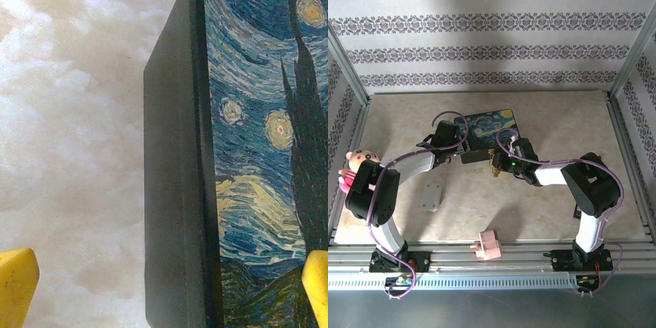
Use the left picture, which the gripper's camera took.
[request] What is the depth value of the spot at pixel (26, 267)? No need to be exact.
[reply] 3 inches
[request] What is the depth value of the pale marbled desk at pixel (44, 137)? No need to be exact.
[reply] 6 inches
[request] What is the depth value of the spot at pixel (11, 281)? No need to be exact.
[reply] 3 inches
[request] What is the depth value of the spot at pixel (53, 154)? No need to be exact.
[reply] 6 inches
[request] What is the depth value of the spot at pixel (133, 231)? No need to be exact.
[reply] 6 inches
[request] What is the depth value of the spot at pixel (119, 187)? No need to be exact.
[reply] 6 inches
